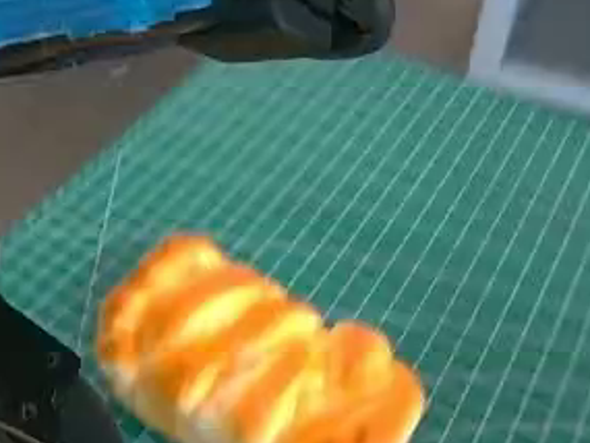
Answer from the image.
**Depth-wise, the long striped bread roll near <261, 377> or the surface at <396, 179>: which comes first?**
the long striped bread roll near <261, 377>

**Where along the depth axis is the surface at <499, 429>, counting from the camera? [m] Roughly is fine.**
0.29 m

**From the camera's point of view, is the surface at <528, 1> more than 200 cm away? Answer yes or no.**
no

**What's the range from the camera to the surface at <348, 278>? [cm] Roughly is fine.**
33 cm

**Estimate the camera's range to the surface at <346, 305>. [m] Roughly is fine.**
0.32 m

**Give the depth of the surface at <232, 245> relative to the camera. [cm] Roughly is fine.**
34 cm

